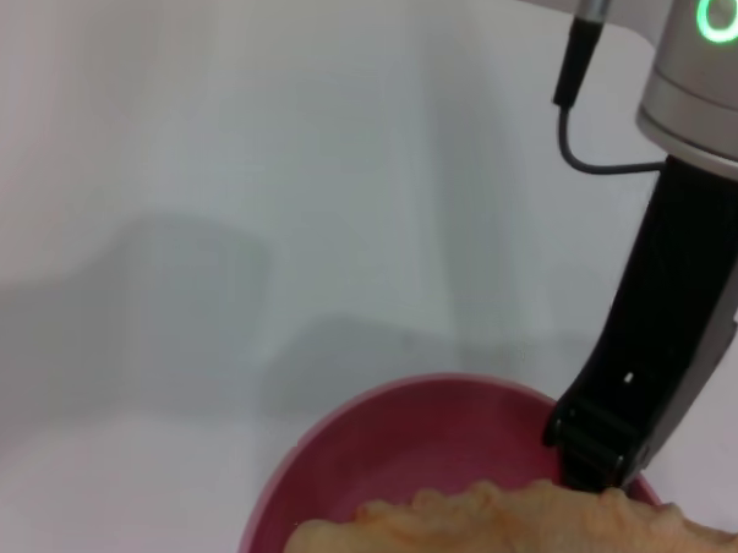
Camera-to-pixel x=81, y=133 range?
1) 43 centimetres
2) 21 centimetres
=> 1
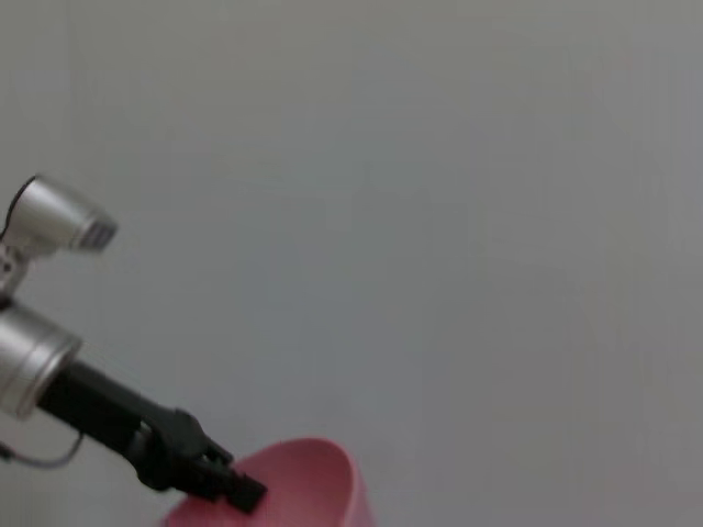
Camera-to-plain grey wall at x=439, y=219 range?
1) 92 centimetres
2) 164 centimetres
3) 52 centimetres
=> 3
